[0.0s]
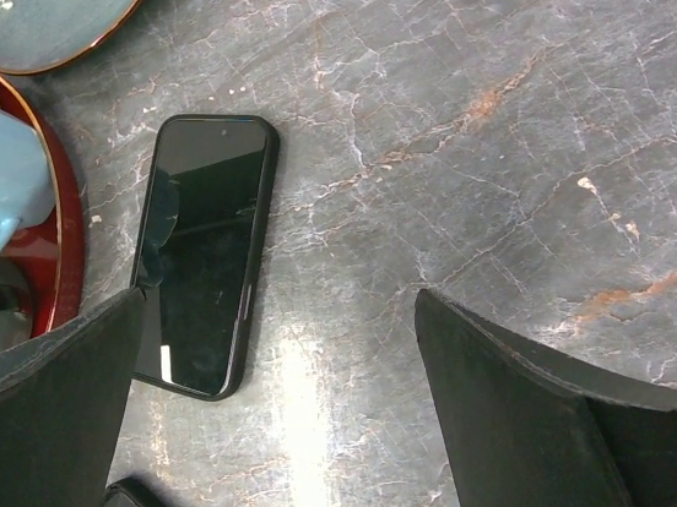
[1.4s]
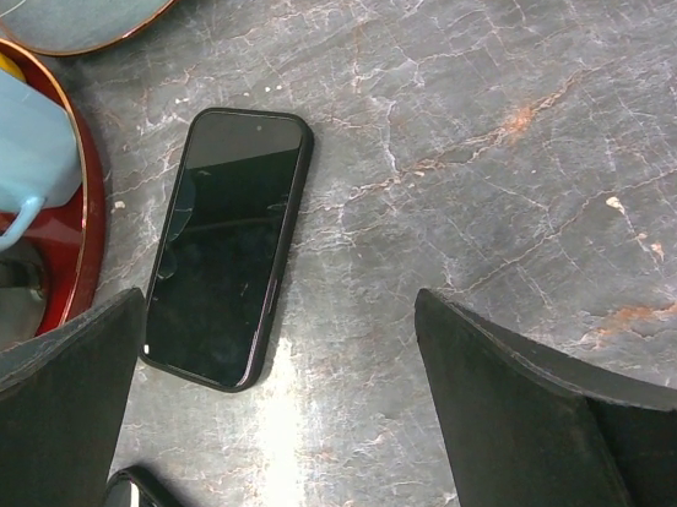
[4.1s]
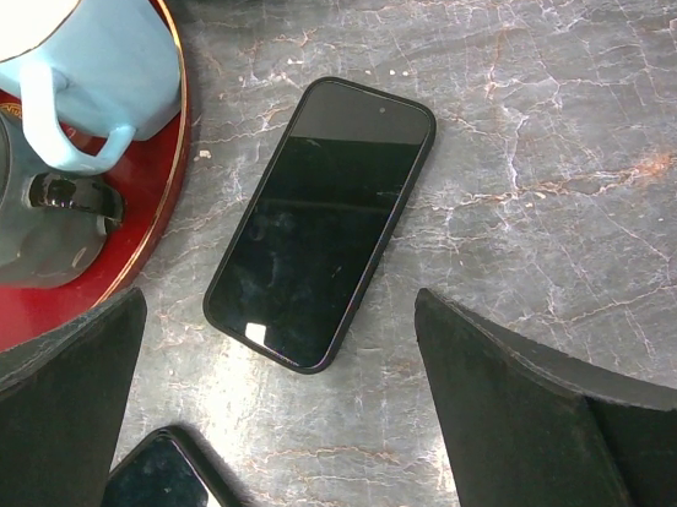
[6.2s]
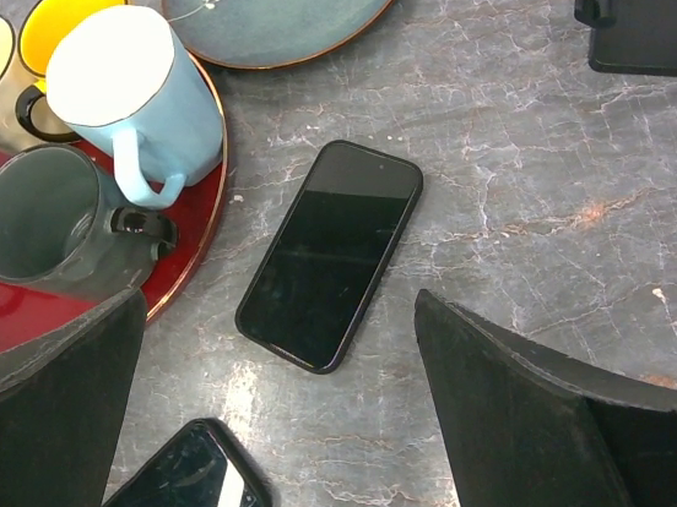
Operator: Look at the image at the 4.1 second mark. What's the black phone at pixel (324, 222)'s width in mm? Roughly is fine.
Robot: 76 mm
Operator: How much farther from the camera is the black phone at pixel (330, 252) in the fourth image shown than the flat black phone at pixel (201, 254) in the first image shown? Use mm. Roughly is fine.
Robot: 55 mm
